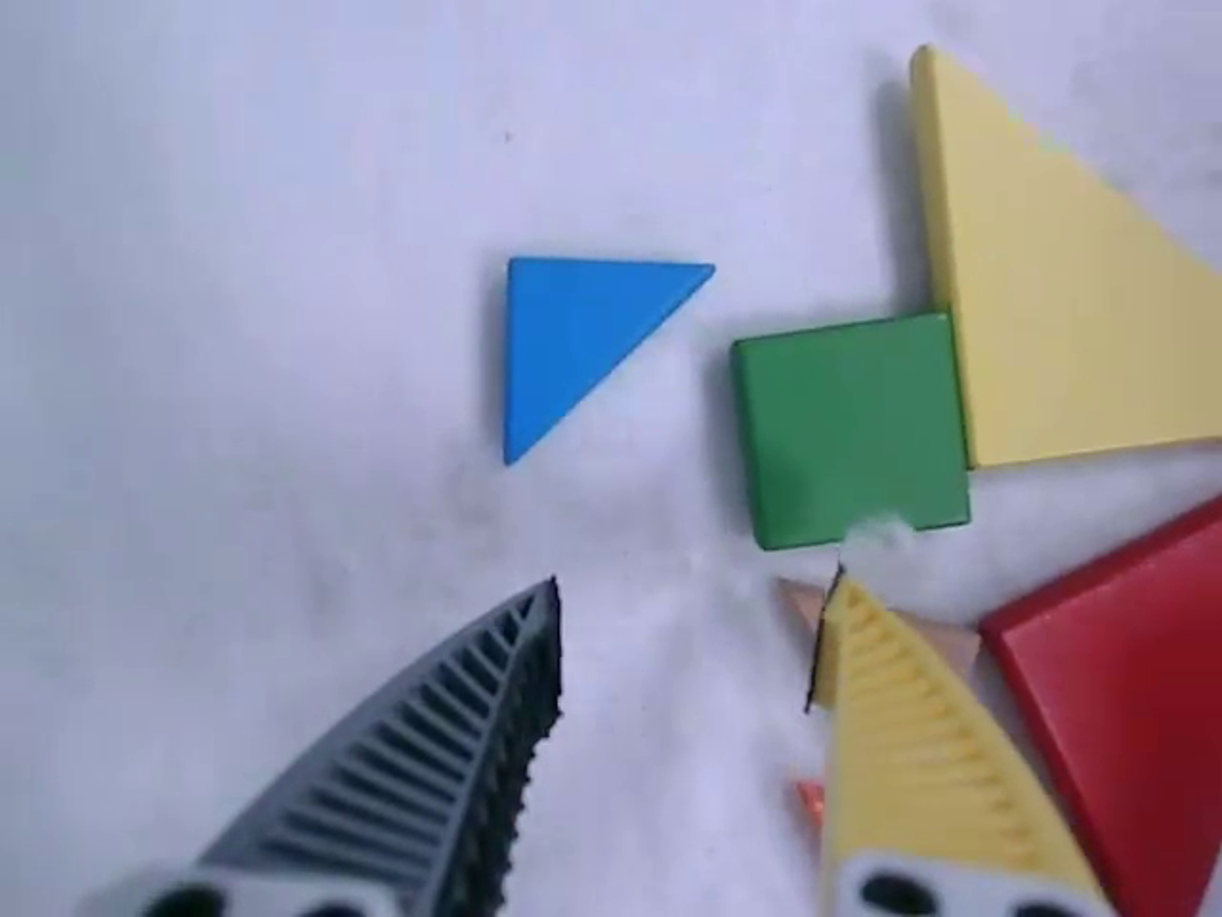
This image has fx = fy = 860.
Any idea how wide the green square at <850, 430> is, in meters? Looks like 0.036 meters.
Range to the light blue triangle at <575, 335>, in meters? 0.142 meters, roughly.
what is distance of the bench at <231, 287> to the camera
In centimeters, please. Somewhere near 15.2 centimeters.
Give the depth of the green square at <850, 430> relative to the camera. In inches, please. 5.6 inches from the camera.
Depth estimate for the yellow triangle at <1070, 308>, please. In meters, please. 0.141 meters.
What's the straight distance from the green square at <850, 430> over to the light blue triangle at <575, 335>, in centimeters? Around 4.8 centimeters.
